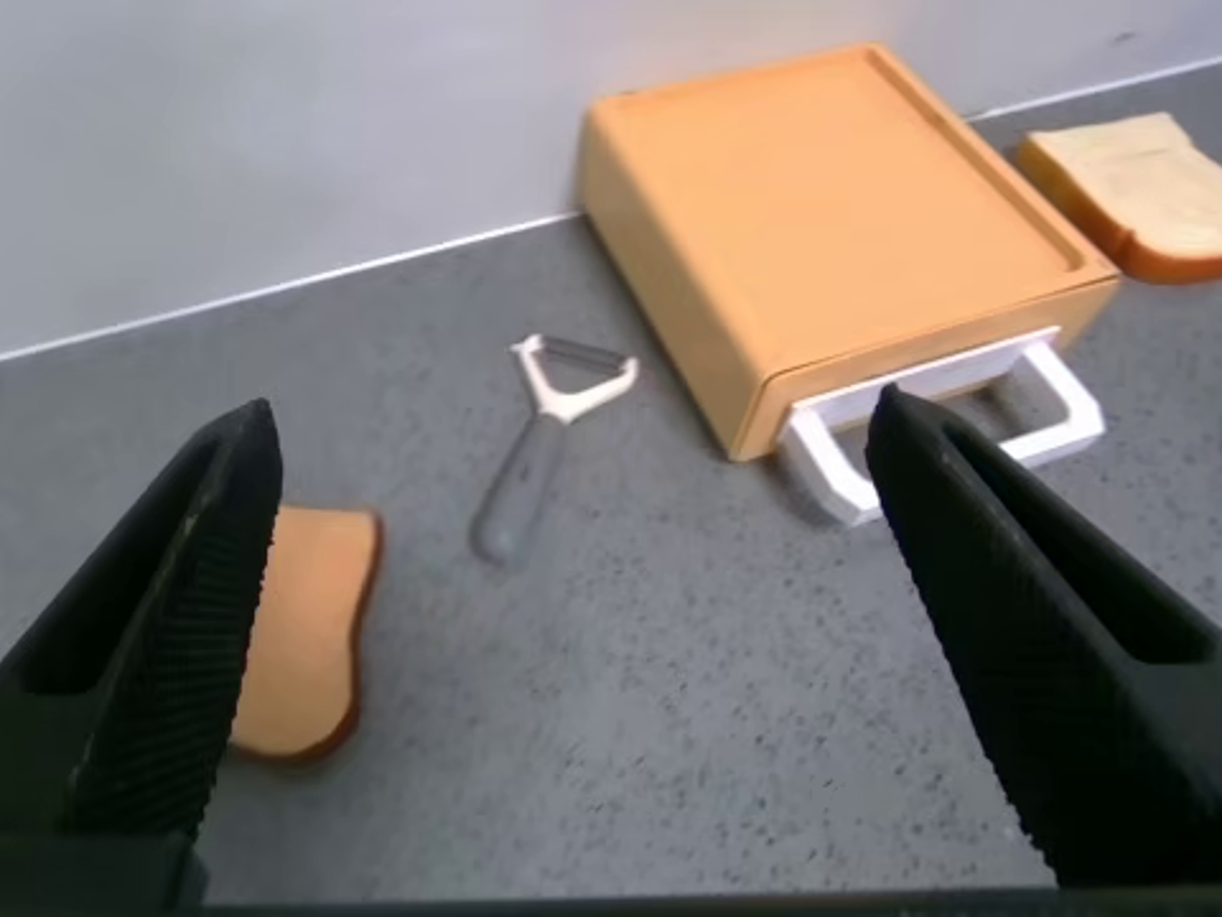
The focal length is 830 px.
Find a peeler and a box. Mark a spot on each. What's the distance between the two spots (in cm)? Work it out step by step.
Peeler: at (515, 497), depth ≈ 39.4 cm
Box: at (838, 245), depth ≈ 40.8 cm
Gap across the image ≈ 20.4 cm
Depth gap = 40.8 - 39.4 = 1.4 cm
Straight-line distance = √(gap across the image² + depth gap²) = √(20.4² + 1.4²) = 20.4 cm
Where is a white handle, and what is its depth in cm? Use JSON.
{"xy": [1019, 360], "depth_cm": 41.1}
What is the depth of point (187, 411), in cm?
44.7
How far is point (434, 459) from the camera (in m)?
0.43
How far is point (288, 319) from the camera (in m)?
0.48
